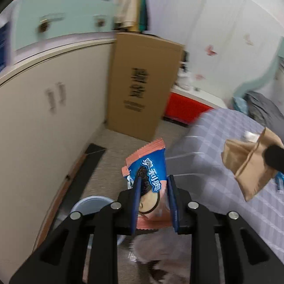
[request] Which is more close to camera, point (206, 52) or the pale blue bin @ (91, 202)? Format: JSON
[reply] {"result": "pale blue bin @ (91, 202)"}
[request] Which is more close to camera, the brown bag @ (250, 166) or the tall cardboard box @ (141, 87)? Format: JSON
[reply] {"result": "brown bag"}
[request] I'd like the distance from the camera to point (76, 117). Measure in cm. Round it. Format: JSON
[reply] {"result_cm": 71}
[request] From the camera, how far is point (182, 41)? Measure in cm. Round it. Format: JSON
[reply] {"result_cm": 109}
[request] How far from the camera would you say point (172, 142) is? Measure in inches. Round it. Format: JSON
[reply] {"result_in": 49}
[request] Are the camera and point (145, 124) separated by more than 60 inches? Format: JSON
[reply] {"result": false}
